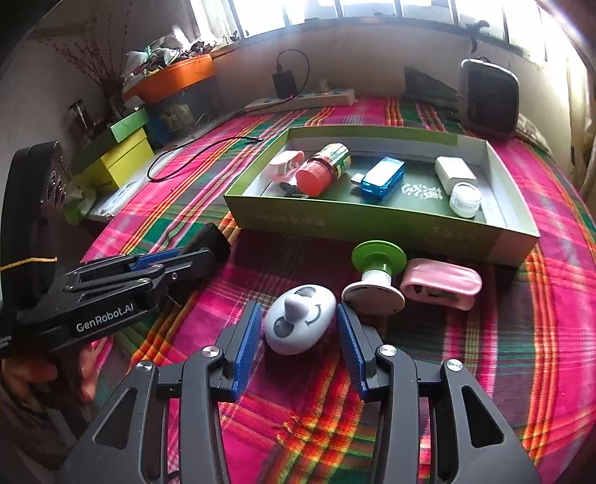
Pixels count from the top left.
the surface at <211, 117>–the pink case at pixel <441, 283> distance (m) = 0.707
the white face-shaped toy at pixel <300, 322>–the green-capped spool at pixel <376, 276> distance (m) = 0.046
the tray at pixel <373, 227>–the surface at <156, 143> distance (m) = 0.650
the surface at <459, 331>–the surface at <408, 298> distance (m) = 0.040
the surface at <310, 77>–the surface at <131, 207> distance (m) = 0.500
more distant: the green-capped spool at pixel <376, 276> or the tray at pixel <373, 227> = tray
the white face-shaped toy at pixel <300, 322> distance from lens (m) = 0.107
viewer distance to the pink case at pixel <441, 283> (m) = 0.104
